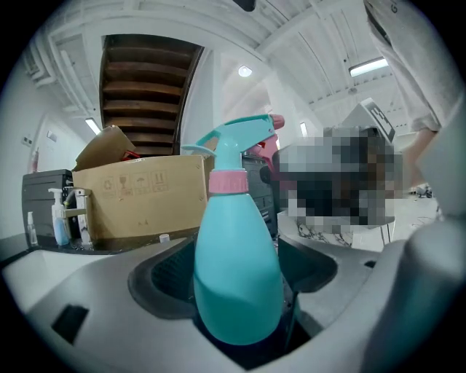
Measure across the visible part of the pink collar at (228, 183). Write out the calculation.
Actual size ≈ 1.6 cm
Endpoints: (228, 170), (228, 193)
Size in the image = 193 - 170 = 23 px
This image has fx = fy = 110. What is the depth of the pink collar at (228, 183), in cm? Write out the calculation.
Depth = focal length × actual size / size in the image = 110 × 1.6 / 23 = 7.7 cm
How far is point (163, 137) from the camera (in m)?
1.663
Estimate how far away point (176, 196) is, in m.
0.360
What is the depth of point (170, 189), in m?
0.348
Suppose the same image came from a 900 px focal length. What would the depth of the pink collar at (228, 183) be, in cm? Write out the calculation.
Depth = focal length × actual size / size in the image = 900 × 1.6 / 23 = 62.6 cm
